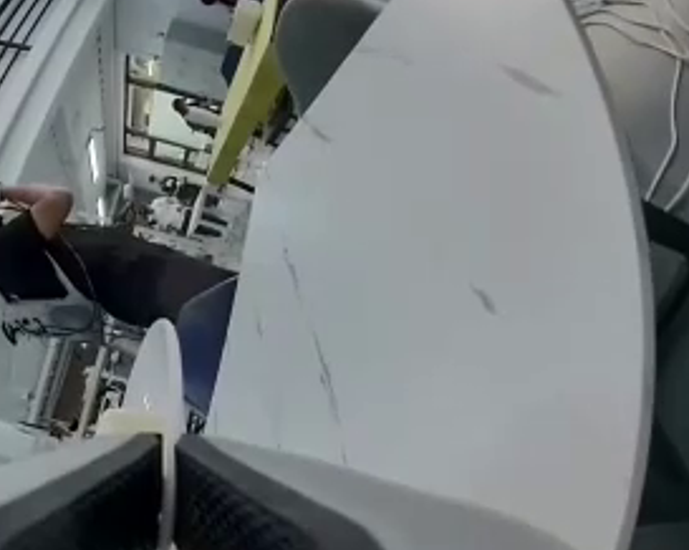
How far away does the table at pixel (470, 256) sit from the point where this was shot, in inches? 10.5 in
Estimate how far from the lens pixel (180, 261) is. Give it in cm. 116.5 cm
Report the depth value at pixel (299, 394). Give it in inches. 16.4 in
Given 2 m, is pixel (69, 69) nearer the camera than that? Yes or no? no
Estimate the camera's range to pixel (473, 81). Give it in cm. 29.0 cm
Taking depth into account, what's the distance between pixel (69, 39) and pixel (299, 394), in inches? 174.5 in
